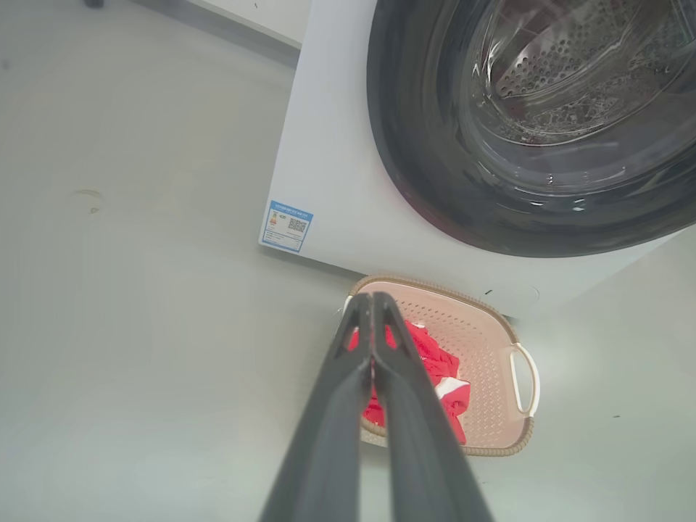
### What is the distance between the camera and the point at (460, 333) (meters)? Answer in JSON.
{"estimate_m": 0.631}

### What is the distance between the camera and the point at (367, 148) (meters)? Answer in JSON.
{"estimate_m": 0.460}

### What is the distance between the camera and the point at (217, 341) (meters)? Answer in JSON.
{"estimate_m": 0.562}

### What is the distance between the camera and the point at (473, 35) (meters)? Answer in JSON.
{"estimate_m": 0.341}

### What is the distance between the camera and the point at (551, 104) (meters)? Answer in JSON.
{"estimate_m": 0.415}

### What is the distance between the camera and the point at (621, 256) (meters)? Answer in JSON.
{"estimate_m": 0.552}

